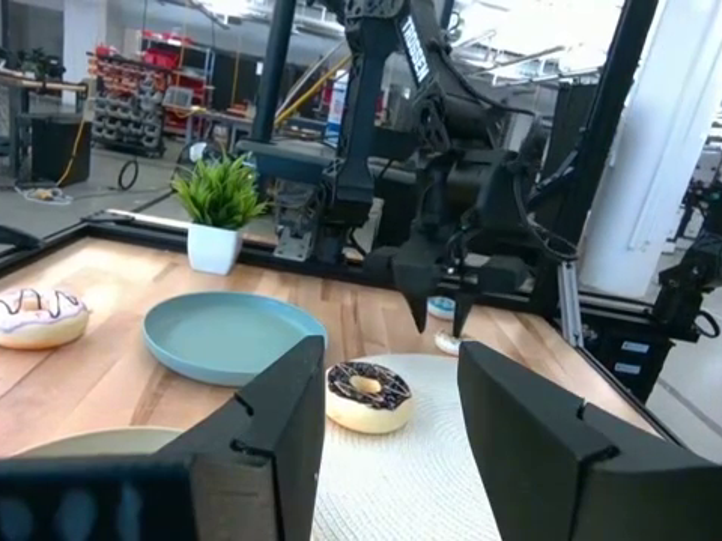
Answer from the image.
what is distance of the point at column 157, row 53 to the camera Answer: 402.8 centimetres
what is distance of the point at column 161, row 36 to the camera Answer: 399.0 centimetres
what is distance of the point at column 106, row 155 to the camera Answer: 434.9 centimetres
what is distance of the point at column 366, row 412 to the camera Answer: 36.8 centimetres
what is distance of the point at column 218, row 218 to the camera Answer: 65.7 centimetres
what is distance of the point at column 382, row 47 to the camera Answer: 61.0 centimetres
